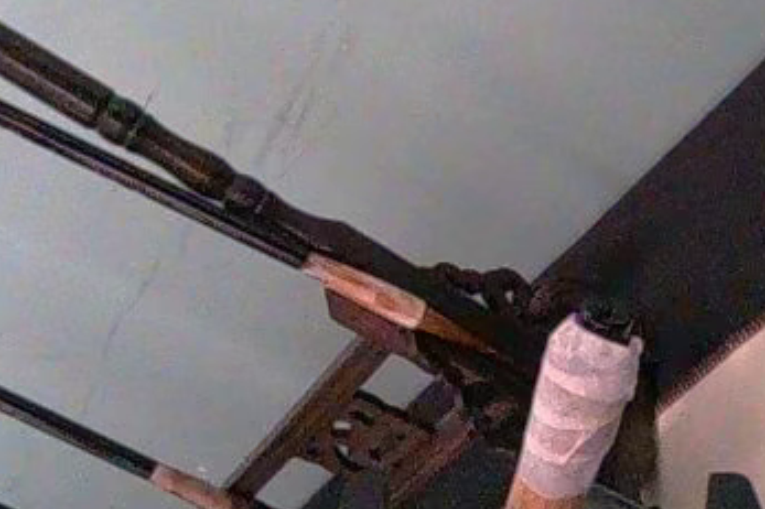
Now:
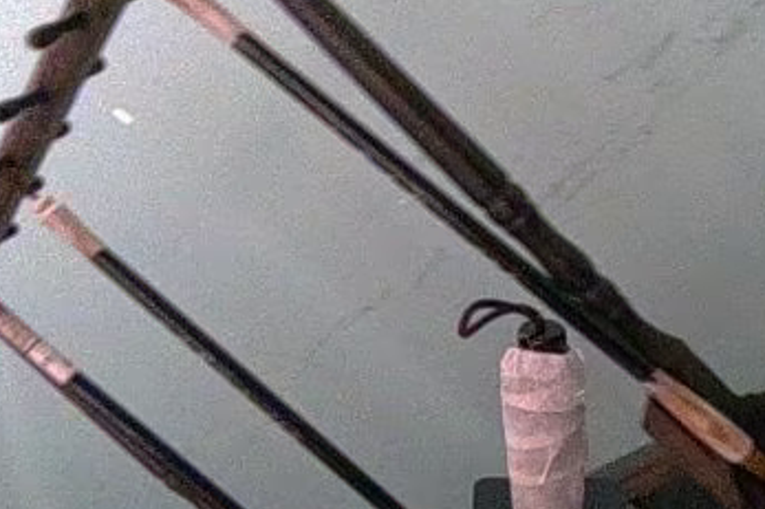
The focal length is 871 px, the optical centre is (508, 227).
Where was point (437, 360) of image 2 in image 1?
[231, 322]
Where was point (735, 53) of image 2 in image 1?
out of view
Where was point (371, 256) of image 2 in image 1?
[127, 231]
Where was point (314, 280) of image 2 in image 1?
[79, 270]
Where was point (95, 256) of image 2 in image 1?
out of view
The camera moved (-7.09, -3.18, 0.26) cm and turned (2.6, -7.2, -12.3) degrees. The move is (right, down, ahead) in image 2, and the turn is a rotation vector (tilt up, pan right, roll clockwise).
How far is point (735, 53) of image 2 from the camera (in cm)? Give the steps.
Same point in image 1: out of view, so can't triangulate
Depth: about 37.7 cm
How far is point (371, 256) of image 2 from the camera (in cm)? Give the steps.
Same point in image 1: (127, 231)
Lens distortion: small
Without the rotation = (127, 231) rotated by (-2.6, 7.2, 12.3) degrees = (254, 203)
Shift in x = 254 - 371 = -117 px
Pixels from centre = 254 - 508 = -254 px
Depth = (focal length * move right - pixels from centre * move ahead) / shift = (871 * (-7.09) - (-254) * 0.26) / (-117) = (-6175.39 - (-66.04)) / (-117) = -6109.35 / (-117) = 52.2 cm
